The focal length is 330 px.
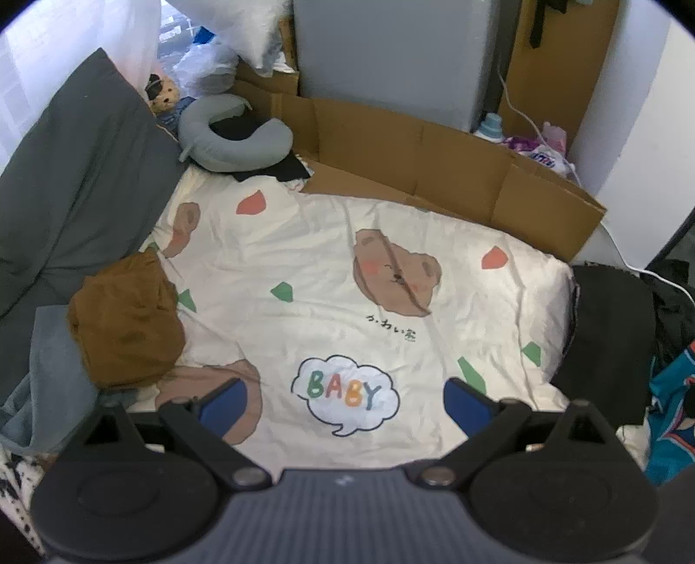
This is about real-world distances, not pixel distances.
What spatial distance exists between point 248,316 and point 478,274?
480 mm

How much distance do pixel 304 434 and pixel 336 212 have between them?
1.601ft

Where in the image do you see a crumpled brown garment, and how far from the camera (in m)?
[125, 321], 0.486 m

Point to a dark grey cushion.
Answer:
[74, 182]

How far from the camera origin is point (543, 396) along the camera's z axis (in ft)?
1.622

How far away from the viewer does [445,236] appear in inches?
27.41

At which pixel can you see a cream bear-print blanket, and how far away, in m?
(329, 277), 0.639 m

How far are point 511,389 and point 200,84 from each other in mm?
1023

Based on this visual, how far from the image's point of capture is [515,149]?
0.592 metres

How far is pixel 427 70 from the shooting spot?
55.5 centimetres

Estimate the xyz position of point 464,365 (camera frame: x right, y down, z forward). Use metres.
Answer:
(0.213, 0.111, 0.542)

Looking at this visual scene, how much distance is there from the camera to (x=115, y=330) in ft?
1.531

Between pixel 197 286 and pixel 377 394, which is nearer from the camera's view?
pixel 377 394

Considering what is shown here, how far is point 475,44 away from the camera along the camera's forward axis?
0.457 m

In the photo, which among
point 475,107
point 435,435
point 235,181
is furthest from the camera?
point 235,181

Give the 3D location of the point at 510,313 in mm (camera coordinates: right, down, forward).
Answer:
(335, 21, 593)

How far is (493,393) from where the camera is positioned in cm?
51.3

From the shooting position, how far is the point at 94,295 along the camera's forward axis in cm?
46.5

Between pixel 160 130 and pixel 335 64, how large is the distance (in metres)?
0.464
